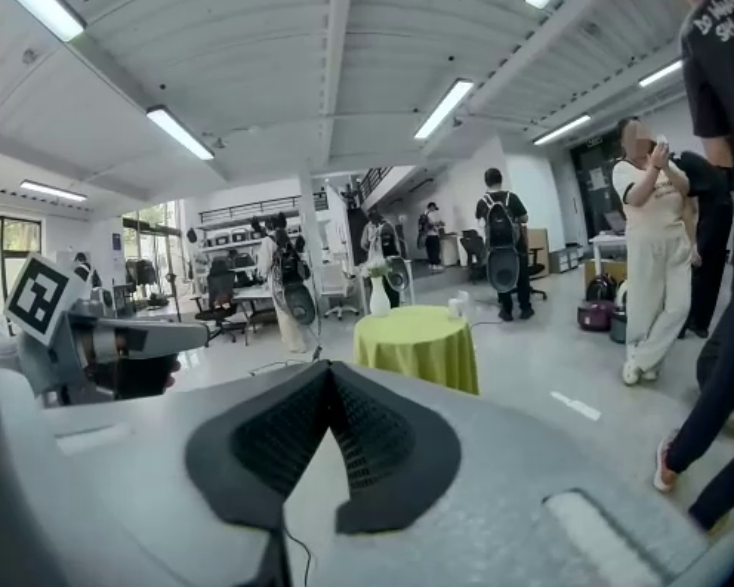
<question>Give me the depth of point (181,151). Answer in metres. Format: JSON</question>
<answer>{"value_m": 2.10}</answer>
<question>Find the depth of point (169,151). Answer in metres. Format: JSON</question>
<answer>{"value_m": 1.99}</answer>
<question>When you look at this photo, can you tell me which of the two, point (361,141) or the vase at (378,286), is positioned farther away from the camera that took it? Format: JSON</question>
<answer>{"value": "point (361,141)"}</answer>
<question>Give the depth of point (122,234) relative to the camera. Answer in metres. Format: JSON</question>
<answer>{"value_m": 3.69}</answer>
<question>Guess how far point (281,284) is from the lens. Answer in metres. Format: JSON</question>
<answer>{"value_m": 2.07}</answer>
<question>Could you check if point (462,129) is closer to the camera than 6 metres? Format: JSON</question>
<answer>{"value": true}</answer>
<question>If I'm looking through this camera, how far away is point (275,361) (metres)? Format: JSON</question>
<answer>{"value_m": 2.19}</answer>
<question>How far would I have to move to get from point (281,284) to the vase at (378,286) in a straight line (metres)? Format: JSON</question>
<answer>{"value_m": 1.29}</answer>
